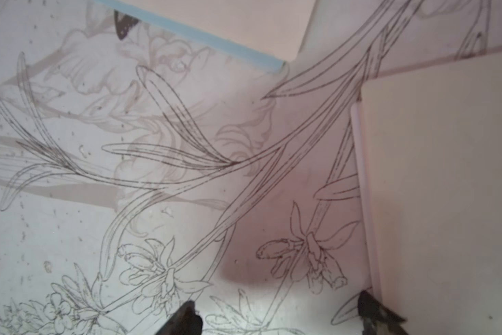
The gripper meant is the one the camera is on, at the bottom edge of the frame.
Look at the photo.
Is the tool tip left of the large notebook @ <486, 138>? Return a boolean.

true

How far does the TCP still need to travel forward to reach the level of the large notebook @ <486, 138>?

2.0 cm

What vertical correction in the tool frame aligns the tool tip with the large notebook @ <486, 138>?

up: 6.4 cm

